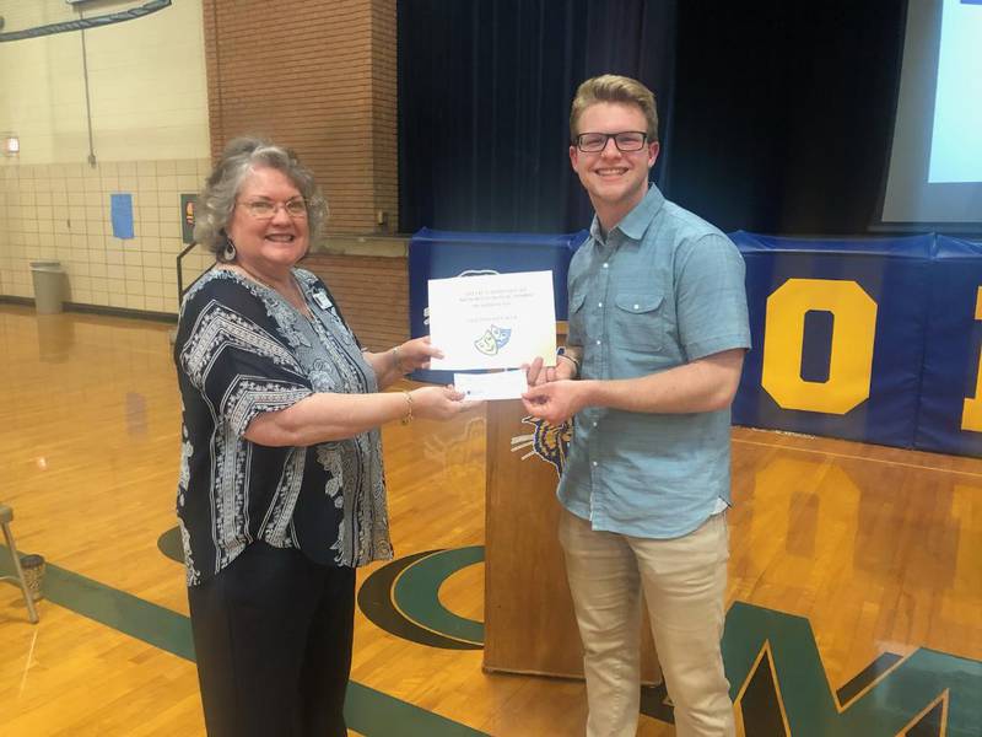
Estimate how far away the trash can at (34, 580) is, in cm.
285.0
